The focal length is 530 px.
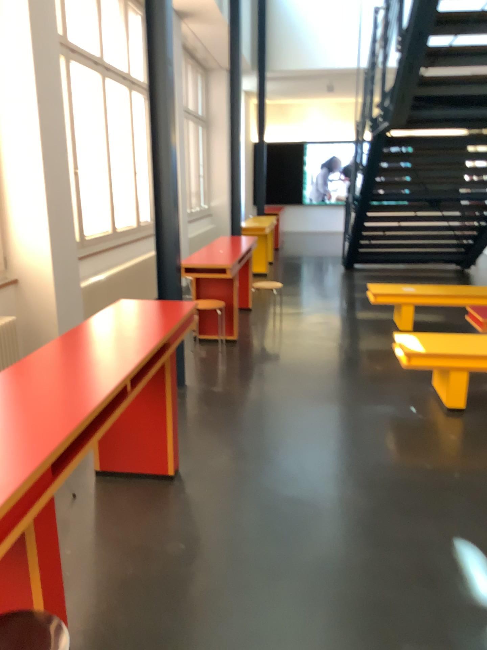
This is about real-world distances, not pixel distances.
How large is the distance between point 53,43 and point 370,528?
147 inches

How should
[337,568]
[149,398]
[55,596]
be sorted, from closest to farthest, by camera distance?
1. [55,596]
2. [337,568]
3. [149,398]

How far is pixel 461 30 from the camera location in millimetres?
4043

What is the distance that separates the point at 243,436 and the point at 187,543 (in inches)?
43.6

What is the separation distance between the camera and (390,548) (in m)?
2.42

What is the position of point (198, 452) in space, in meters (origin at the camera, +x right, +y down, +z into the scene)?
(-0.28, 0.83, 3.31)

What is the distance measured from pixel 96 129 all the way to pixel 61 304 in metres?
1.66

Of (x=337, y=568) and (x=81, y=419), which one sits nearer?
(x=81, y=419)

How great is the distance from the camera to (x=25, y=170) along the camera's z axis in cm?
378

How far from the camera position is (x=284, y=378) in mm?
4504

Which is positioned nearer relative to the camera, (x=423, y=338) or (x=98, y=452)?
(x=98, y=452)

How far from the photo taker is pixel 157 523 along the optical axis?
2607 mm

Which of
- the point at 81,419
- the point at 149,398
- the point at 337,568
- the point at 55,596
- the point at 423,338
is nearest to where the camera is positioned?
the point at 55,596

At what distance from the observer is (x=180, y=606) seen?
2080mm

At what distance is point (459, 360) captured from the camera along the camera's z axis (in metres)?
3.76

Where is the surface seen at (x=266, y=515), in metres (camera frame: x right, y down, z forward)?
(0.12, 0.98, 2.66)

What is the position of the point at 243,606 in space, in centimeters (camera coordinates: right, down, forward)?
(0, 113, 208)

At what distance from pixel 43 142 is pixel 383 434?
3.09 m

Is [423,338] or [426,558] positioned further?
[423,338]

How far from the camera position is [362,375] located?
179 inches

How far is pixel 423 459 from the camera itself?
3191mm

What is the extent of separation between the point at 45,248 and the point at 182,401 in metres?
1.51

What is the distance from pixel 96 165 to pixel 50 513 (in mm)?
3799
